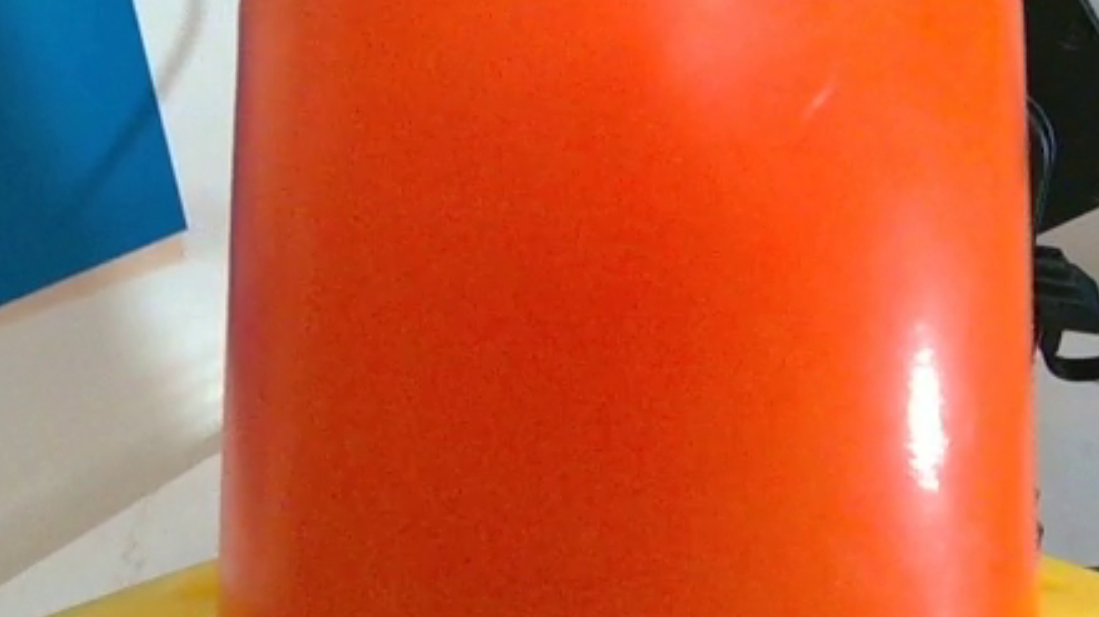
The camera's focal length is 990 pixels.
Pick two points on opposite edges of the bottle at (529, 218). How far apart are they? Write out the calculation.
Actual span ≈ 5.3 cm
Edges: (234, 218), (1027, 218)
Apparent span = 1027 − 234 = 793 px
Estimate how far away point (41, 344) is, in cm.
49.3
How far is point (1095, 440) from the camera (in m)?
0.533
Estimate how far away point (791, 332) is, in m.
0.056
